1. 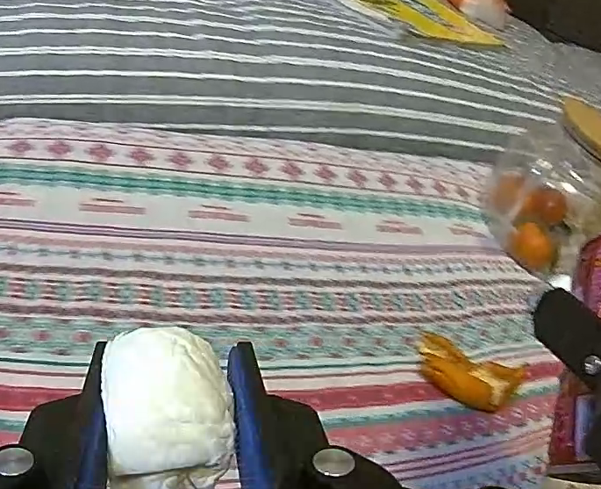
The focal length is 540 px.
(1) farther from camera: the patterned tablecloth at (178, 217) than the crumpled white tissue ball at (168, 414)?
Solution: yep
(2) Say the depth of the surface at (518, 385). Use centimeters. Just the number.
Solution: 33.9
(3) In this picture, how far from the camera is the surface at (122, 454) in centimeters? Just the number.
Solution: 9.3
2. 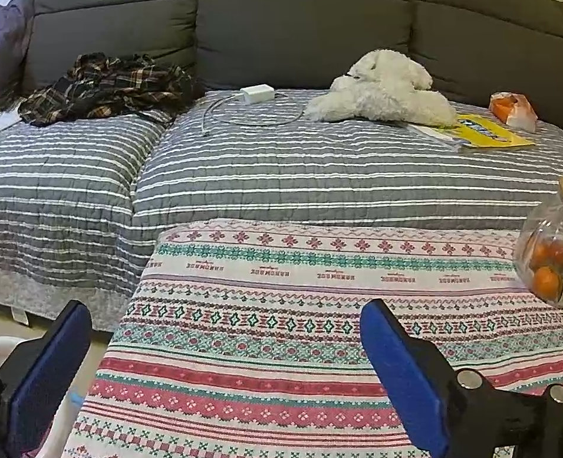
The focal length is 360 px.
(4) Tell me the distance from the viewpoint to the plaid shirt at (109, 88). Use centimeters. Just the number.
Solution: 65.3
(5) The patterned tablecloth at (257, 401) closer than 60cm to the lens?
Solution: yep
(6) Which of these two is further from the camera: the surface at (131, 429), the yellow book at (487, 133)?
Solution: yellow book at (487, 133)
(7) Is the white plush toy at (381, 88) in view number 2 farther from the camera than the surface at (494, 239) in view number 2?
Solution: yep
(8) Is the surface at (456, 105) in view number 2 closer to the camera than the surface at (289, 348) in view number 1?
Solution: nope
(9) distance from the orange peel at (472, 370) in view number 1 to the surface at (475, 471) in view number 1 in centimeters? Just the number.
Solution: 6.2
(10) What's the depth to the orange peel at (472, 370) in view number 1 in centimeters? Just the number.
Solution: 31.8
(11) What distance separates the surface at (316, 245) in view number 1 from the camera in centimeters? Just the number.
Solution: 37.2
